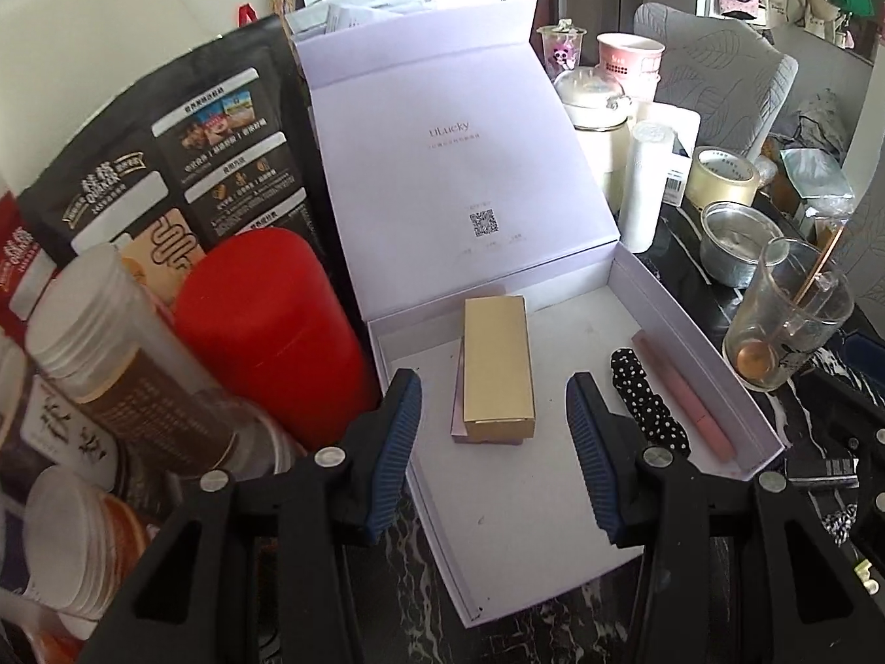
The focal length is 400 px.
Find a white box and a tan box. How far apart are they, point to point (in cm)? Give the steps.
White box: pixel (442, 121), depth ≈ 32.7 cm
Tan box: pixel (496, 371), depth ≈ 25.4 cm
Gap across the image ≈ 20.0 cm
Depth gap = 32.7 − 25.4 = 7.3 cm
Distance = √(gap across the image² + depth gap²) = √(20.0² + 7.3²) = 21.3 cm
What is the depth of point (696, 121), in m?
0.402
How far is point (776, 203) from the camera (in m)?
1.486
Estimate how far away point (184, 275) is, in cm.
22.8
